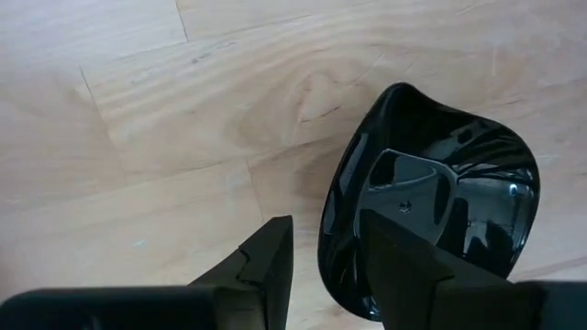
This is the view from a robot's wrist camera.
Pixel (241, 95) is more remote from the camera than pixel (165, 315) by 8.0 cm.
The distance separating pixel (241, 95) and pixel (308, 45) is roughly 3.2 cm.
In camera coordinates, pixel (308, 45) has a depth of 11.3 cm.
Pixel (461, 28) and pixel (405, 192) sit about 6.9 cm from each other.
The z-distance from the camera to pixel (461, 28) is 11.7 cm.
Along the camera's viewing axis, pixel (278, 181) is 12.8 cm out.
